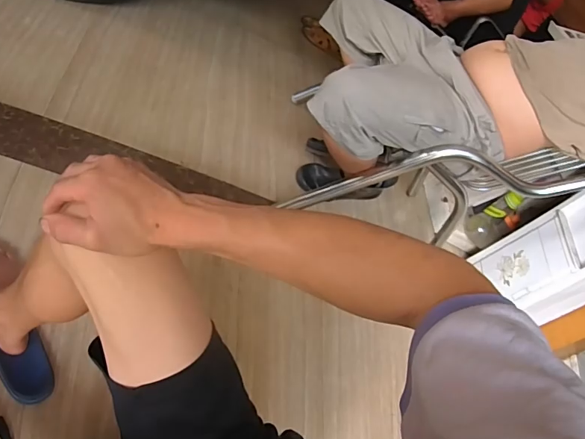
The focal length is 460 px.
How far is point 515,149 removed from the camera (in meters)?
1.038

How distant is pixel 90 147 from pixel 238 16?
878 millimetres

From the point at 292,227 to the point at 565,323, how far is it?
1456 millimetres

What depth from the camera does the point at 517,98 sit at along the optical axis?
3.176 ft

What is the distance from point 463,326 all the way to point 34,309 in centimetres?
48.6

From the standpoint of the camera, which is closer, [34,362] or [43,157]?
[34,362]

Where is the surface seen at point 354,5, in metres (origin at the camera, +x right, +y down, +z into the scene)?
(0.190, -0.602, 1.190)

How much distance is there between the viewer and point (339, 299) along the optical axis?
35.9cm

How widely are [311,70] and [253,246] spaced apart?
1458mm

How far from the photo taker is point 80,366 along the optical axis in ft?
2.388

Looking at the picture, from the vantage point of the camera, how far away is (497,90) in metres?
0.996

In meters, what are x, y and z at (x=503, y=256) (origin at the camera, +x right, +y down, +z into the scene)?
(0.727, 0.113, 1.450)

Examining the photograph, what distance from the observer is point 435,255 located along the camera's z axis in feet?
1.161

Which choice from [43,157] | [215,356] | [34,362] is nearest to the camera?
[215,356]

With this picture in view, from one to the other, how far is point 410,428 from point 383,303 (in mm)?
99

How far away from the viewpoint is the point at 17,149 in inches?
33.55

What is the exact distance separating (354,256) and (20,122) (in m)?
0.885

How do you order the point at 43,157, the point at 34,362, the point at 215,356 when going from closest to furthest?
the point at 215,356 → the point at 34,362 → the point at 43,157

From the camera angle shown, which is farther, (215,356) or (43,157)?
(43,157)

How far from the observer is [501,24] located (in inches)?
59.71

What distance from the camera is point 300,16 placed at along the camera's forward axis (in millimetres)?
1876

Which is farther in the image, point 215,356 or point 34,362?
point 34,362

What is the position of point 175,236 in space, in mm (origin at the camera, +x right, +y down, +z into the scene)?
(-96, 14, 371)
